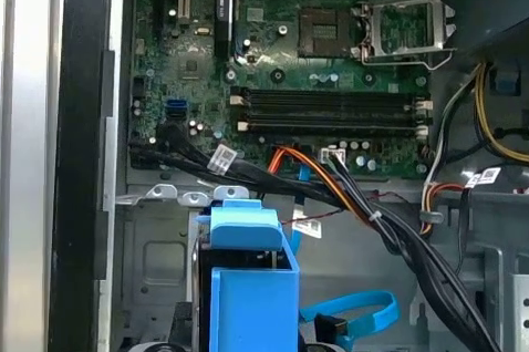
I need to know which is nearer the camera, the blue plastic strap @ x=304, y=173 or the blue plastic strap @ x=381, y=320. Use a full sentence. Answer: Comparing how far the blue plastic strap @ x=304, y=173 and the blue plastic strap @ x=381, y=320 are from the camera, the nearer is the blue plastic strap @ x=381, y=320.
